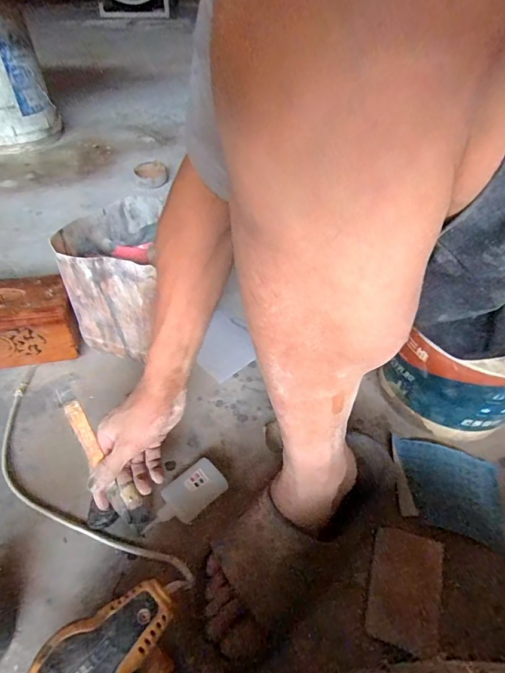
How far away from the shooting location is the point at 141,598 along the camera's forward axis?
28.8 centimetres

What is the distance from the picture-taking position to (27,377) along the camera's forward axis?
1.885 ft

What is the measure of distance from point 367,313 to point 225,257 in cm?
23.6

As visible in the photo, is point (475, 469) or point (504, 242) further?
point (475, 469)

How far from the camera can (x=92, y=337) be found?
0.58 m

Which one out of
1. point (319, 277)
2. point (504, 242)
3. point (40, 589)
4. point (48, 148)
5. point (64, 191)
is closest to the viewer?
point (319, 277)

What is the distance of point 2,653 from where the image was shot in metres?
0.34

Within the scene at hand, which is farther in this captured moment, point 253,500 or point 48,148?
point 48,148

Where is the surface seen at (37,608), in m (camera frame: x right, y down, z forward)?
(-0.221, 0.280, 0.369)

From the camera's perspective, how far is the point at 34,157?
44.60 inches

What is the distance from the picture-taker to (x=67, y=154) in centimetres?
114.3

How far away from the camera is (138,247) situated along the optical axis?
581 millimetres

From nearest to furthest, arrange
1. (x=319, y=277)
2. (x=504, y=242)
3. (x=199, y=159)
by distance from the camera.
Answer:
(x=319, y=277) < (x=504, y=242) < (x=199, y=159)

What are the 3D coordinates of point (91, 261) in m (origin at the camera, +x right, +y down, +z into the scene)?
(-0.209, -0.096, 0.479)

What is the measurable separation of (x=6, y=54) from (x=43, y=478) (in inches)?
45.36

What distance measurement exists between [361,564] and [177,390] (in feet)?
0.93

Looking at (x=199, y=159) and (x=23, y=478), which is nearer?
(x=199, y=159)

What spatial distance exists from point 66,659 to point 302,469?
0.22m

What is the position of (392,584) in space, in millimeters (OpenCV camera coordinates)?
(151, 271, 420)

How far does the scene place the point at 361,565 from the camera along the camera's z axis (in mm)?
427

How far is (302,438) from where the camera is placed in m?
0.31

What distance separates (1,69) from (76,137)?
30.7 cm

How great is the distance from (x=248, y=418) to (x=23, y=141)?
3.841 ft
